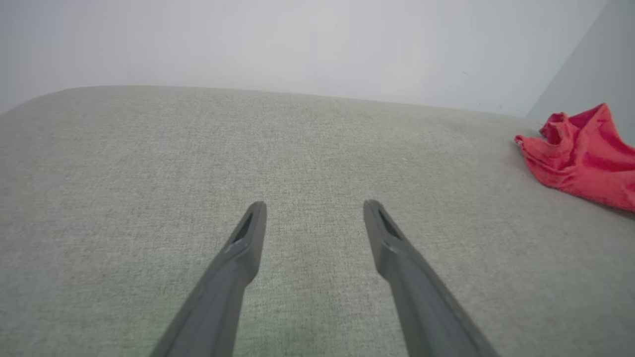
Answer this for the image: the surface at <344, 292> closer to the camera than the surface at <442, 115>? Return a boolean. True
From where the camera sits, does the surface at <495, 96> lie nearer than the surface at <494, 121>? Return a boolean. False
Pick the farther one: the surface at <393, 54> or the surface at <81, 209>. The surface at <393, 54>
What distance separates the surface at <494, 121> from the surface at <253, 41>? Approx. 39.3 centimetres
